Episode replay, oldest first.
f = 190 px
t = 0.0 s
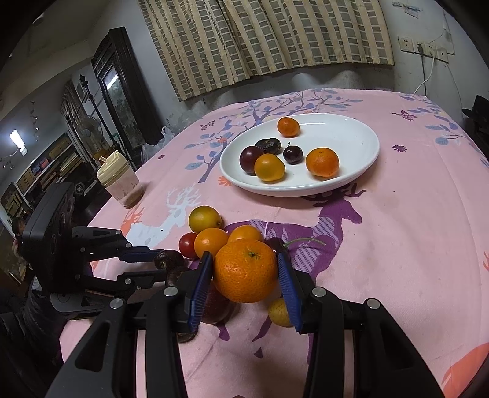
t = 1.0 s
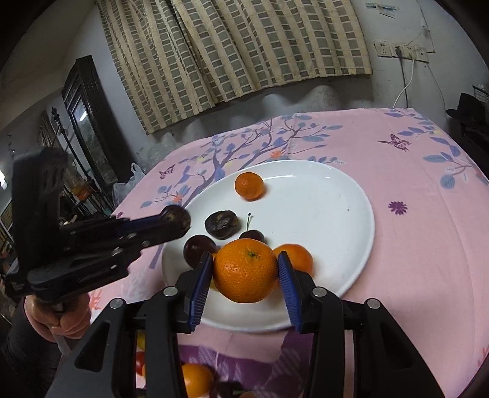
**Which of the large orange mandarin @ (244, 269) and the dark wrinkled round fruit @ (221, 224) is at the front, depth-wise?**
the large orange mandarin

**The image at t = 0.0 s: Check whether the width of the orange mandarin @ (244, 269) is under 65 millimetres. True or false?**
true

